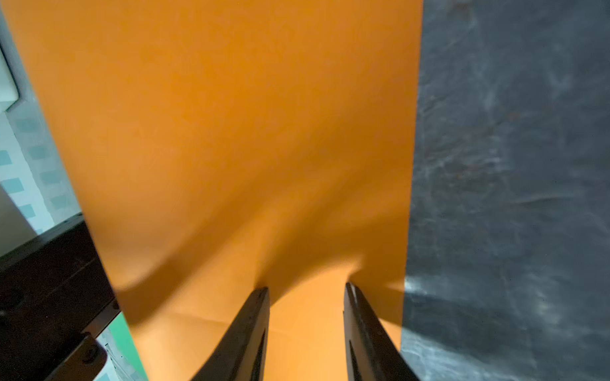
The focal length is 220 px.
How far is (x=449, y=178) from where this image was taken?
0.219ft

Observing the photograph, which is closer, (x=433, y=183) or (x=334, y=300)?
(x=433, y=183)

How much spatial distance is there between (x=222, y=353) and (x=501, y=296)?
0.085 meters

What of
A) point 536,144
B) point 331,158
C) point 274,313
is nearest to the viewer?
point 536,144

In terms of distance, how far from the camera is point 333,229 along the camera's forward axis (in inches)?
3.48

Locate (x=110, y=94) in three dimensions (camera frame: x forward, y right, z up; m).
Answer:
(0.071, -0.064, 0.029)

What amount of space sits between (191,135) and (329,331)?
0.098 meters

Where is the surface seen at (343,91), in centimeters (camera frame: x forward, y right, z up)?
(6.9, 1.2, 2.9)

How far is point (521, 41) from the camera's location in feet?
0.166

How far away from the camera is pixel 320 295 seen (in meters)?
0.101

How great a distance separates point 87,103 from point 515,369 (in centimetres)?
16.3

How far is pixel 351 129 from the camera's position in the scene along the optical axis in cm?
7.3

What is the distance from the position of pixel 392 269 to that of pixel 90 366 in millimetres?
161

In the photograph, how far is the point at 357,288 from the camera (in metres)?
0.091

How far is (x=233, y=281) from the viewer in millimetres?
120

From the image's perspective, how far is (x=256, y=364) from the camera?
8.9 centimetres

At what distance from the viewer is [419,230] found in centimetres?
7.6

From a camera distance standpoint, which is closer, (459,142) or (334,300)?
(459,142)

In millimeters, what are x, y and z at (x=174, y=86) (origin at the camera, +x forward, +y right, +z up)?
(67, -40, 30)

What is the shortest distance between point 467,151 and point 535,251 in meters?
0.031

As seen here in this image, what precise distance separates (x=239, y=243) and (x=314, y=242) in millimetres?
38

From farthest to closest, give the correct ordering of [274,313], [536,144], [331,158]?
[274,313] > [331,158] > [536,144]

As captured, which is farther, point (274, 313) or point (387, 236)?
point (274, 313)
